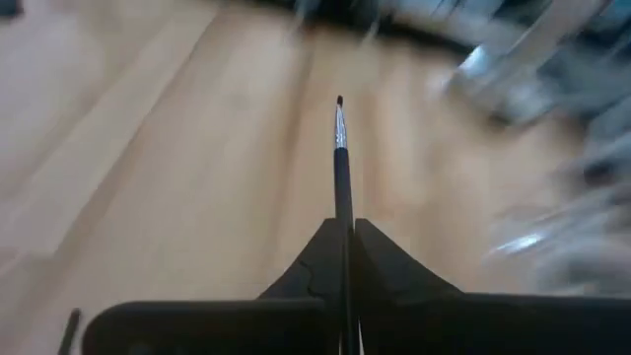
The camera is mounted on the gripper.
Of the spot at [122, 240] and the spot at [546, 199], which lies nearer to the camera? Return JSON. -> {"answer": "spot at [122, 240]"}
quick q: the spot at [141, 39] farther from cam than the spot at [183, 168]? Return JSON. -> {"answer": true}
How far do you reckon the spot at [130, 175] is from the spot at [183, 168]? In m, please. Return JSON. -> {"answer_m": 0.038}
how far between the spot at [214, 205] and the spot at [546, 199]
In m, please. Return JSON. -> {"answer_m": 0.328}
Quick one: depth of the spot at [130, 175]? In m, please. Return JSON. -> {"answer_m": 0.242}
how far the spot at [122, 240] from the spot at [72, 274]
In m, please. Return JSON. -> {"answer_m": 0.032}
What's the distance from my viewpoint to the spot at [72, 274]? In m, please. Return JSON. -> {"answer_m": 0.191}
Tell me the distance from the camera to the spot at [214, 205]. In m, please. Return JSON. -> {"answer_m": 0.241}
